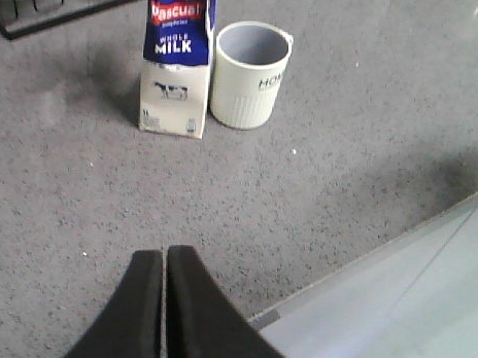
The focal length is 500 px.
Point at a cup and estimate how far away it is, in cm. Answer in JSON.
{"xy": [253, 49], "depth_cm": 60.5}
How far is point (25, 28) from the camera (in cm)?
69.5
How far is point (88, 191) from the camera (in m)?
0.53
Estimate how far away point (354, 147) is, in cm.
58.2
